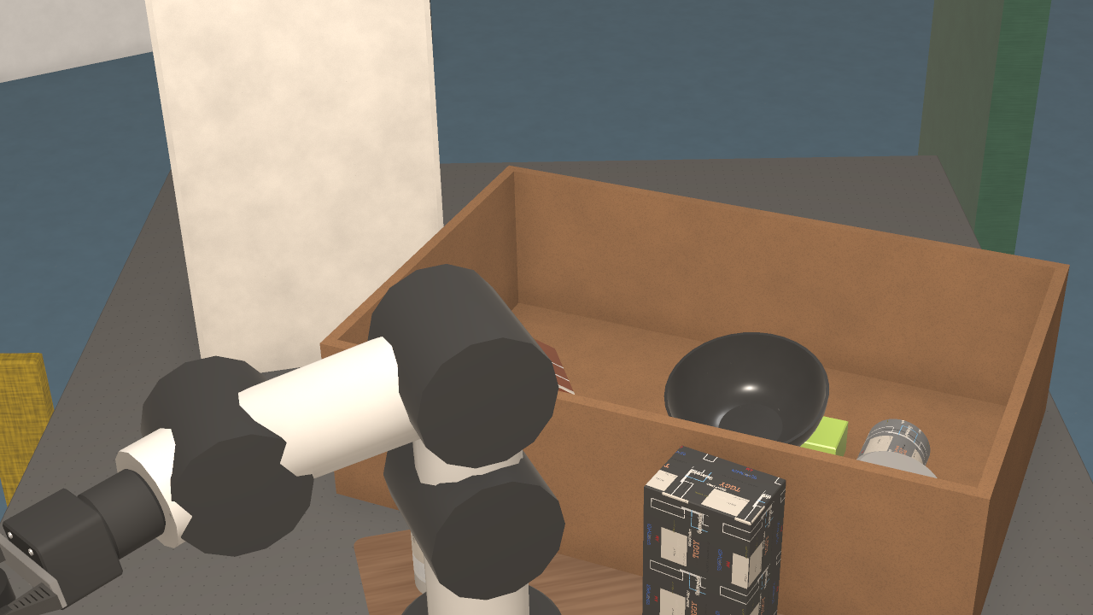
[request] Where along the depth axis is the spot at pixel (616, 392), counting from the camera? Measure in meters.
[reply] 1.66
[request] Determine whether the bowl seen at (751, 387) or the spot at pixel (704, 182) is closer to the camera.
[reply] bowl seen at (751, 387)
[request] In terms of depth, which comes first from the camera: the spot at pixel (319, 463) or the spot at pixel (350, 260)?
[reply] spot at pixel (319, 463)
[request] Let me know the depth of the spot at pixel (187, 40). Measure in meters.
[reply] 1.52
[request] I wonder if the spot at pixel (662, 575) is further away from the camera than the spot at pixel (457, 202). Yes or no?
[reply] No.
